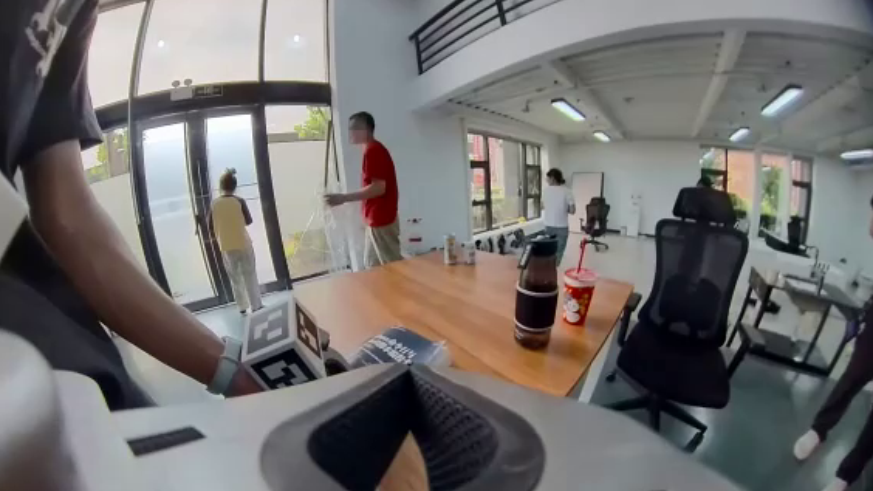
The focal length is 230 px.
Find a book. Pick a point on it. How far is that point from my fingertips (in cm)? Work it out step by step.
Where the fingertips would meet: at (395, 362), depth ≈ 10.7 cm
Book: at (398, 349), depth ≈ 47.0 cm
Ahead = object depth - fingertip depth = 47.0 - 10.7 = 36.3 cm
Right of the fingertips ≈ -1.8 cm
Down from the fingertips ≈ 15.1 cm
Distance = √(ahead² + right² + down²) = √(36.3² + (-1.8)² + 15.1²) = 39.4 cm
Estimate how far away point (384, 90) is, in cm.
300.8
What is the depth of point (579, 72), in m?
2.155
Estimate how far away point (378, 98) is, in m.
2.990
